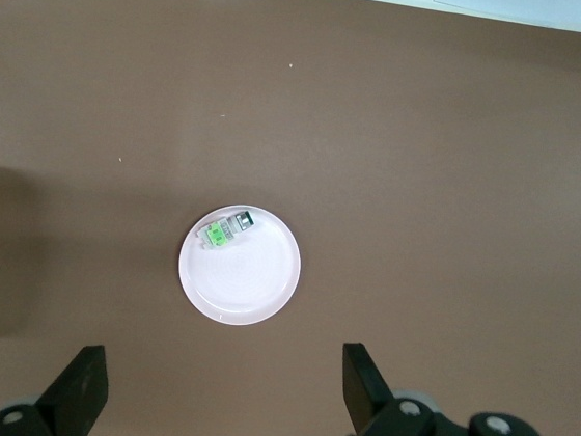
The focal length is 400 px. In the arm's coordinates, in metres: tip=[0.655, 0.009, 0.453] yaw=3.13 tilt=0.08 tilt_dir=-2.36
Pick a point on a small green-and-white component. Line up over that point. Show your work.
Small green-and-white component: pixel (225, 229)
Spot straight below the gripper: (225, 229)
Gap right in the image ≈ 0.001 m
Gap up in the image ≈ -0.001 m
Image right, in the arm's axes = (cos(yaw), sin(yaw)) = (cos(3.13), sin(3.13)) = (-1.000, 0.012)
Image up, in the arm's axes = (-sin(yaw), cos(yaw)) = (-0.012, -1.000)
Move = gap right × image right + gap up × image up = 0.001 × (-1.000, 0.012) + (-0.001) × (-0.012, -1.000) = (-0.001, 0.001) m
Goal = tip + move = (0.655, 0.009) + (-0.001, 0.001) = (0.654, 0.010) m
Distance to move = √((-0.001)² + 0.001²) = 0.001 m
Lined up to begin with (within 0.02 m)? 0.001 < 0.02, so yes
